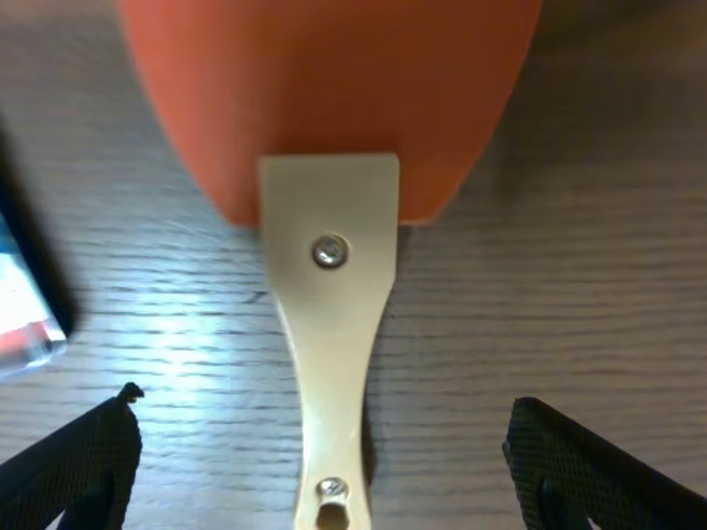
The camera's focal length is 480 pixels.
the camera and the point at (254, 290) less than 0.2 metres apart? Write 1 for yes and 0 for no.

1

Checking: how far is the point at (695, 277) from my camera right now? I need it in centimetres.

14.2 centimetres

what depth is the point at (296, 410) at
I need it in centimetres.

15.1 centimetres

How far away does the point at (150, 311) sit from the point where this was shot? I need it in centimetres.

13.9 centimetres

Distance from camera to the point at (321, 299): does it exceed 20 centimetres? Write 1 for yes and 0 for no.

0

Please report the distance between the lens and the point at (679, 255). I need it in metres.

0.140 metres

